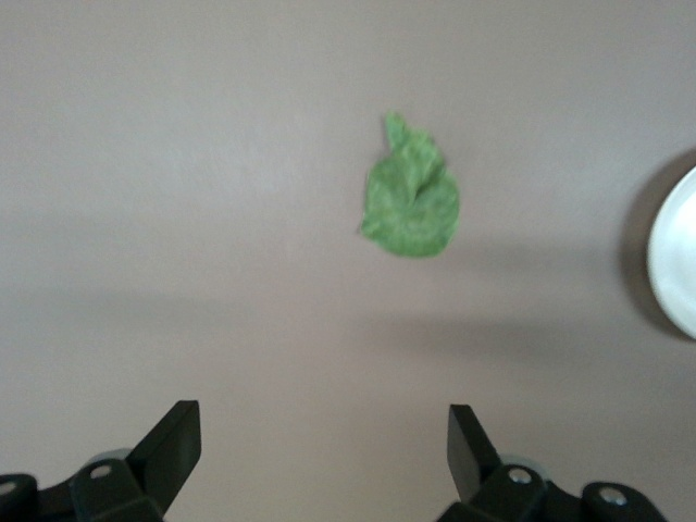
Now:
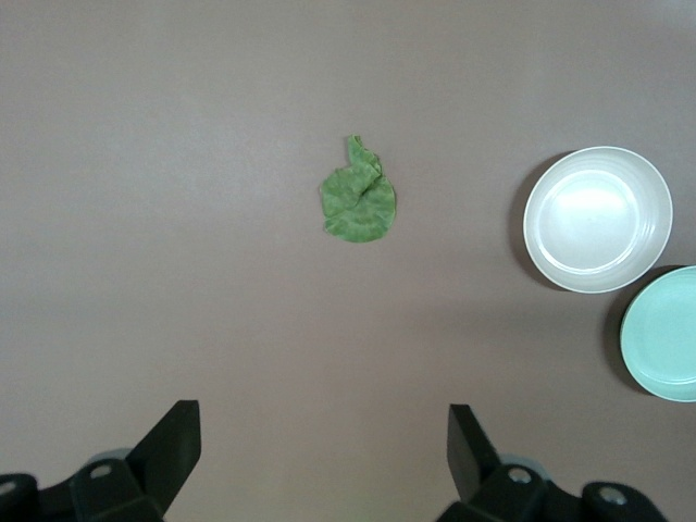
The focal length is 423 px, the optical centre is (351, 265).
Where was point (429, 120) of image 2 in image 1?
[515, 85]
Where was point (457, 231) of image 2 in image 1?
[545, 249]
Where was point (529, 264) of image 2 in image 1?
[647, 302]
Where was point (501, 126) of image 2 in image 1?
[624, 98]
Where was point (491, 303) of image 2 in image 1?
[587, 355]
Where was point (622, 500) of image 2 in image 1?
on the gripper
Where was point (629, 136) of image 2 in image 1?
out of view
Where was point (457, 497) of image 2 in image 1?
on the gripper
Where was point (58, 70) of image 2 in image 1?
out of view
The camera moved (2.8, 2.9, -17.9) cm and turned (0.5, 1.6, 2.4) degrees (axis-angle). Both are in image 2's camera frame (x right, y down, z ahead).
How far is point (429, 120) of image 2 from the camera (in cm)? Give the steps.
In image 1: (515, 85)
Lens distortion: small
Corrected for the turn = (515, 85) rotated by (-0.5, -1.6, -2.4) degrees = (494, 85)
Shift in x = 494 - 429 = 65 px
Pixels from centre = 494 - 351 = 143 px
Depth = (focal length × move right - pixels from centre × move ahead) / shift = (423 × 2.8 - 143 × (-17.9)) / 65 = (1184.4 - (-2559.7)) / 65 = 3744.1 / 65 = 57.6 cm
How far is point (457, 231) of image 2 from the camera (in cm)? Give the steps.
In image 1: (545, 249)
Lens distortion: small
Corrected for the turn = (545, 249) rotated by (-0.5, -1.6, -2.4) degrees = (530, 245)
Shift in x = 530 - 457 = 73 px
Pixels from centre = 530 - 351 = 179 px
Depth = (focal length × move right - pixels from centre × move ahead) / shift = (423 × 2.8 - 179 × (-17.9)) / 73 = (1184.4 - (-3204.1)) / 73 = 4388.5 / 73 = 60.1 cm
